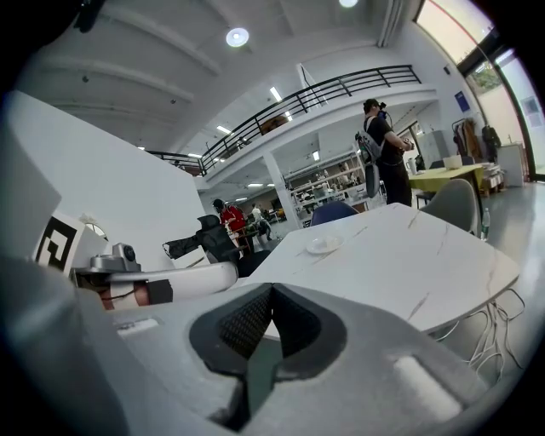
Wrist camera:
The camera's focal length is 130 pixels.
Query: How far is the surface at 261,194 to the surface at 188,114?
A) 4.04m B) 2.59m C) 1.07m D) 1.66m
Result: A
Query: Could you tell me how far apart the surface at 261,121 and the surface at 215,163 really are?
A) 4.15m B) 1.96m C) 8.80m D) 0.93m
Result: B
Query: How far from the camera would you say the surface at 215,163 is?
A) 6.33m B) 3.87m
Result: B
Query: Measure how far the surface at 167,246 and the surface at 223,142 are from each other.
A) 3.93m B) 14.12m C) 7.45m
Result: A
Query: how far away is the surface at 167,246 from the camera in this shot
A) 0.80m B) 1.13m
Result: B
